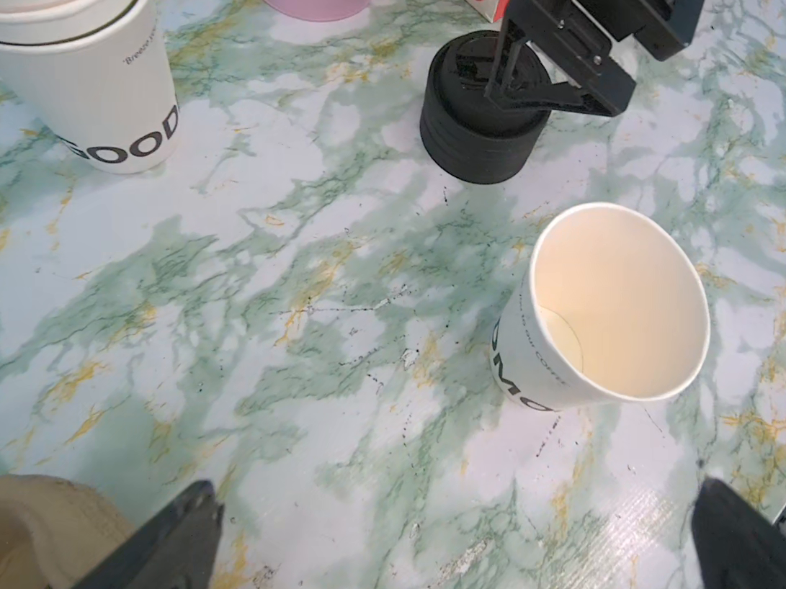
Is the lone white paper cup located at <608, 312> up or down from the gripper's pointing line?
down
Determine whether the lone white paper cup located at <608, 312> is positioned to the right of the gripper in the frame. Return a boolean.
true
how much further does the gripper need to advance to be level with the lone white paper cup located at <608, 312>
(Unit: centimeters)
17.1 centimeters
